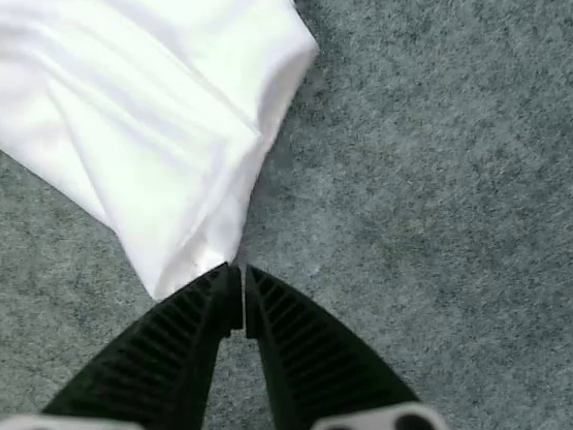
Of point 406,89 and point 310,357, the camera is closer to point 310,357.
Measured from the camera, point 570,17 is 19.5 centimetres away.
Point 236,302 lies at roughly 13.0 centimetres from the camera.
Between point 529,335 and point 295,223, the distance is 13.9 centimetres.
